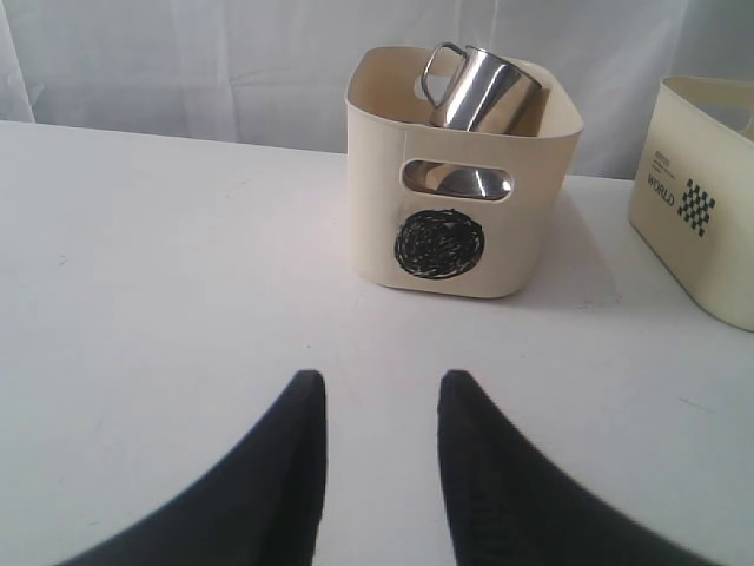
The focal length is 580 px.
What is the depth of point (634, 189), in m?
0.608
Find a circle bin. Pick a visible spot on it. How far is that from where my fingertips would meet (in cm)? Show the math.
Where the fingertips would meet: pixel (383, 411), depth ≈ 12.0 cm
Circle bin: pixel (422, 241), depth ≈ 43.7 cm
Ahead = object depth - fingertip depth = 43.7 - 12.0 = 31.7 cm
Right of the fingertips ≈ 3.4 cm
Down from the fingertips ≈ -4.4 cm
Straight-line distance = sqrt(ahead^2 + right^2 + down^2) = sqrt(31.7^2 + 3.4^2 + (-4.4)^2) = 32.2 cm
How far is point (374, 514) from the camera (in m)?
0.300
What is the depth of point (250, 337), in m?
0.410
